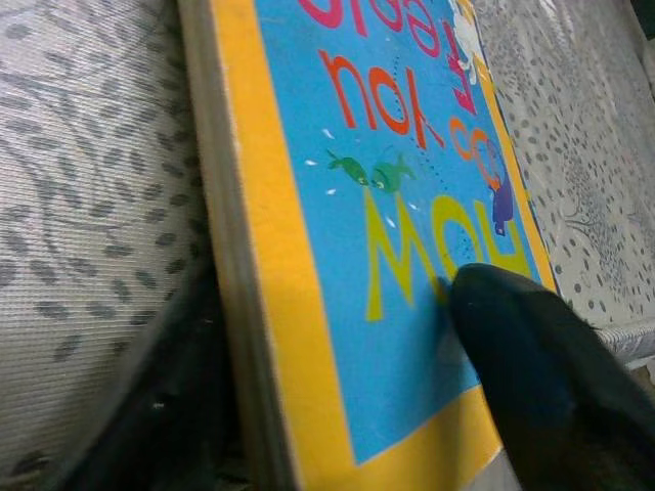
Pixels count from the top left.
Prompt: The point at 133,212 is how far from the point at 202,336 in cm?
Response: 2.8

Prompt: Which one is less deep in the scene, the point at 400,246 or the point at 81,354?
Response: point at 81,354

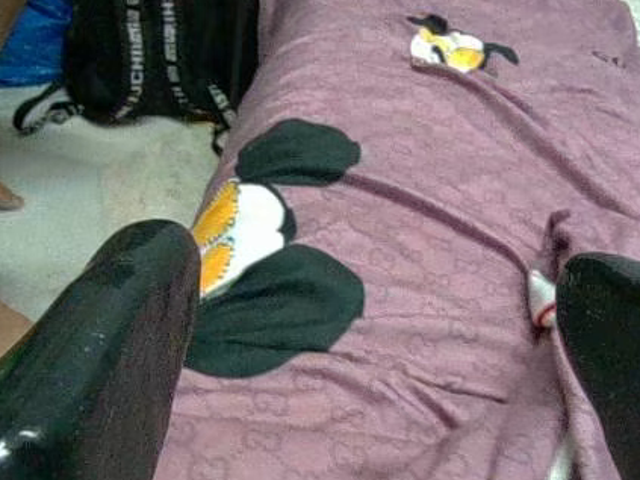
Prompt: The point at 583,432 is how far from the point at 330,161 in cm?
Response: 25.8

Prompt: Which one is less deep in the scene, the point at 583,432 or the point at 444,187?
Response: point at 583,432

